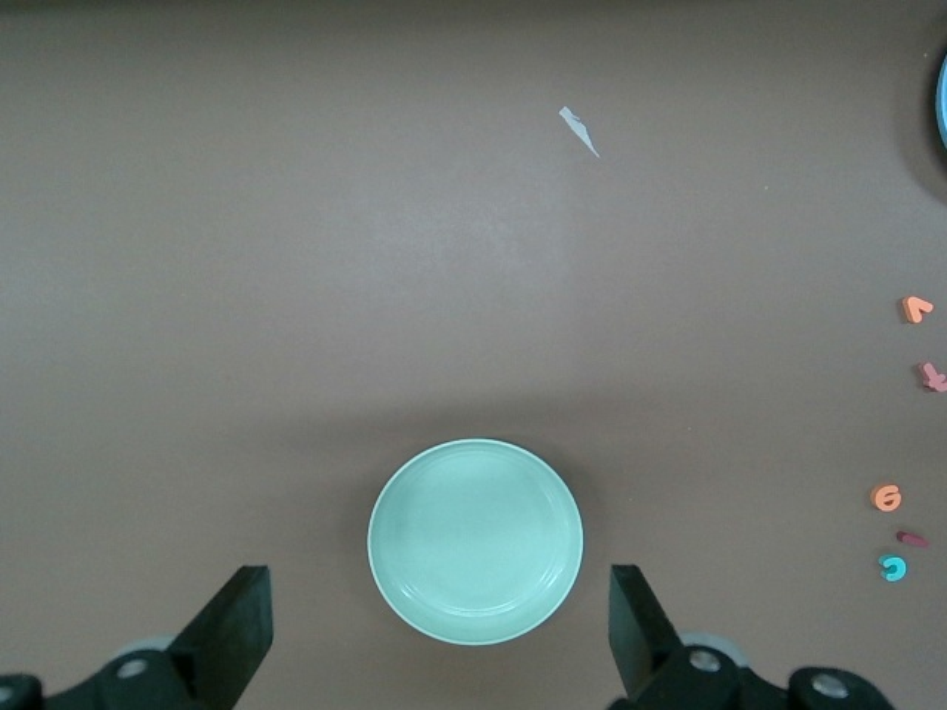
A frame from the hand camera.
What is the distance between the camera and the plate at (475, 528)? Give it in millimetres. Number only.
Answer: 542
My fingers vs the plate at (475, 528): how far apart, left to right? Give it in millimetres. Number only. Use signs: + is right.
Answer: 7
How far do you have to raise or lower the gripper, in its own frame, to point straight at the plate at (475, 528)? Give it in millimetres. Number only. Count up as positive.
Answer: -129
